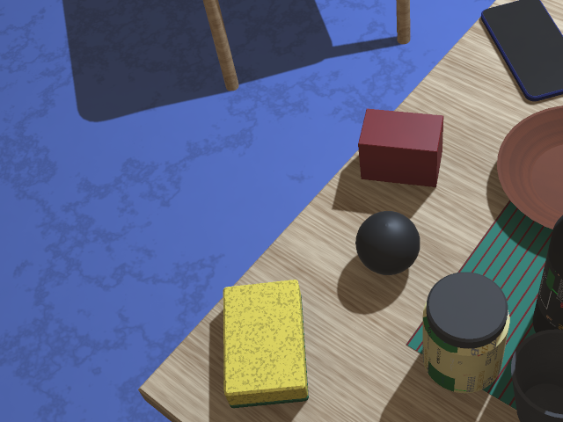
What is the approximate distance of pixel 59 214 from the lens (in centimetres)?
168.5

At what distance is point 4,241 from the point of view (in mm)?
1665

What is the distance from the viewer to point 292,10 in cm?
193.7

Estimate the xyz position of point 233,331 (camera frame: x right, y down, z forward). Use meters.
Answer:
(-0.043, 0.109, 0.771)

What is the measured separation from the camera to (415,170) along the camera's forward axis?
0.856 meters

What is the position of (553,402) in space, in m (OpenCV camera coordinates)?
(0.229, 0.161, 0.723)

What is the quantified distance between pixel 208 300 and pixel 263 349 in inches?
30.76

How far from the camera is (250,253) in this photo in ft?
5.167

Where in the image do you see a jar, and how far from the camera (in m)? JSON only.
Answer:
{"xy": [464, 331], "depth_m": 0.666}

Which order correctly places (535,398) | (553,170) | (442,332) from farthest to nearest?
(553,170), (535,398), (442,332)

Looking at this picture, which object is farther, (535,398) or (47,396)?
(47,396)

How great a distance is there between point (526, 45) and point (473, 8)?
37.64 inches

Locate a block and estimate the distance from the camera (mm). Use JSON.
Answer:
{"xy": [401, 147], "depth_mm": 832}

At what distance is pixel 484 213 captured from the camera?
84.6 centimetres

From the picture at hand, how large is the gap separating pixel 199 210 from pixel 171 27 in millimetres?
527

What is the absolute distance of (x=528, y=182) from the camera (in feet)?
2.792

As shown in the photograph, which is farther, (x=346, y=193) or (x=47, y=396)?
(x=47, y=396)

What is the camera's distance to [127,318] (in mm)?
1529

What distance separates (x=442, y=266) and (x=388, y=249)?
0.241ft
